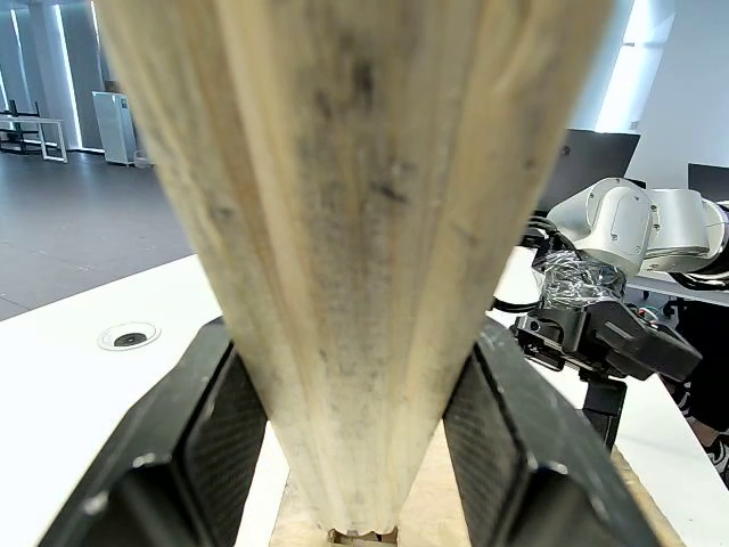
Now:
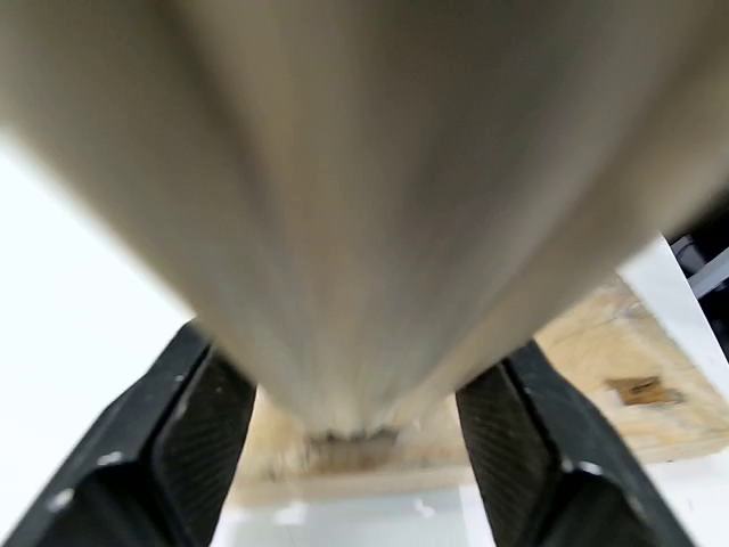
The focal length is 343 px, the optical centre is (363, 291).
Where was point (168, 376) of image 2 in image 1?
on the gripper
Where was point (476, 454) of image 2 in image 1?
on the gripper
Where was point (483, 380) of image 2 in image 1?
on the gripper
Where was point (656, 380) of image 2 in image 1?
out of view
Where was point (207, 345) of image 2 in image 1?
on the gripper
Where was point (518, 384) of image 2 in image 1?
on the gripper
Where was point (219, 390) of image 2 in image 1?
on the gripper
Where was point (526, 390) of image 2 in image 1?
on the gripper
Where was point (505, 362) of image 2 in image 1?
on the gripper
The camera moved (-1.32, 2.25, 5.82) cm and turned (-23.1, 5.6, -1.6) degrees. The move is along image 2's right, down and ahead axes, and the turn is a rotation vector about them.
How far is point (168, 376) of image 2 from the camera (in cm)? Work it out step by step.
Same point in image 1: it moves with the camera, so can't triangulate
Depth by eye ≈ 6.1 cm
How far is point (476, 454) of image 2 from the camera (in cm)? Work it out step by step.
Same point in image 1: it moves with the camera, so can't triangulate
Depth by eye ≈ 7.1 cm
